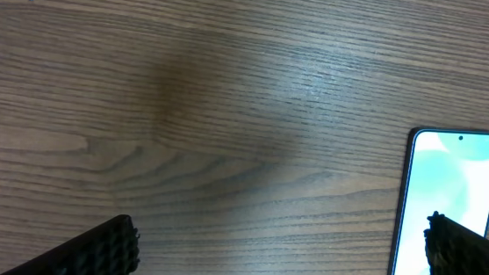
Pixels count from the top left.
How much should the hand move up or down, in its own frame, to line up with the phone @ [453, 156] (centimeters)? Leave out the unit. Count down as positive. 4.3
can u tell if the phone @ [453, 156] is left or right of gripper right
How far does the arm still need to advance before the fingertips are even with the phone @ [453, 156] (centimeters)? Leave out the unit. 12.0
